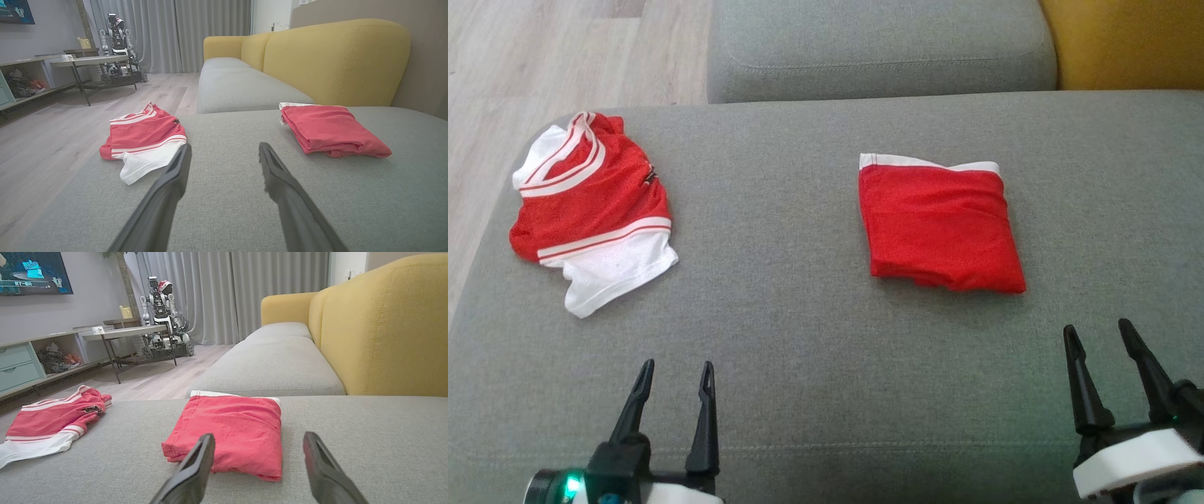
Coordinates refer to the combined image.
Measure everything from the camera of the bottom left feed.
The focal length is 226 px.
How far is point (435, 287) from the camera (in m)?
0.488
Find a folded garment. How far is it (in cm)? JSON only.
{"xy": [259, 437], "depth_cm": 28.2}
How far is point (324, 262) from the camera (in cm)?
314.1
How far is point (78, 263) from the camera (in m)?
2.411
